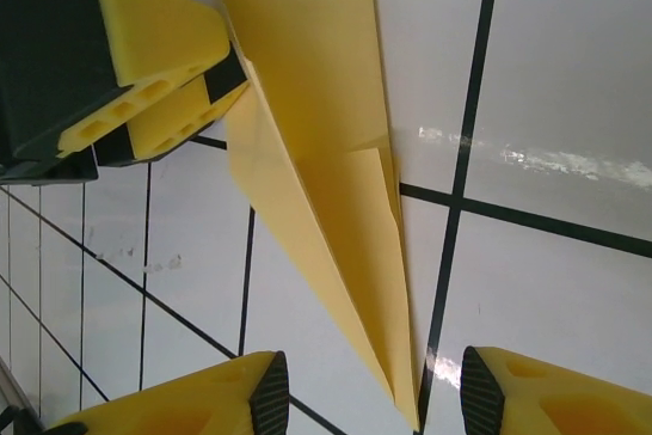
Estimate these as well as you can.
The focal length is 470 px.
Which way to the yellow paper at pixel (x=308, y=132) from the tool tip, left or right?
Left, as far as I can tell.
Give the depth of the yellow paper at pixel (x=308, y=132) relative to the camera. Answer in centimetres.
Its depth is about 17.9 centimeters.
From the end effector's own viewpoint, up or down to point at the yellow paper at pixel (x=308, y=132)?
Looks like up.
